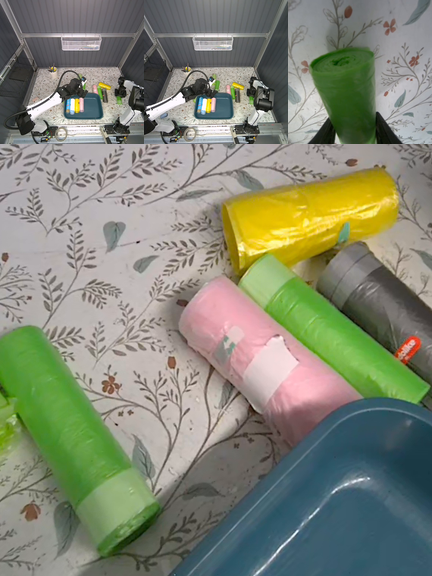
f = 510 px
Which sits closer to the camera, the surface at (198, 204) or the surface at (282, 470), in this frame? The surface at (282, 470).
closer to camera: the surface at (40, 359) or the surface at (87, 315)? The surface at (40, 359).
The surface at (412, 245) is how far from the camera? 435 millimeters.
Report the depth value at the surface at (342, 571). 307 millimeters.
i need the depth for the surface at (69, 397) 318 millimeters.
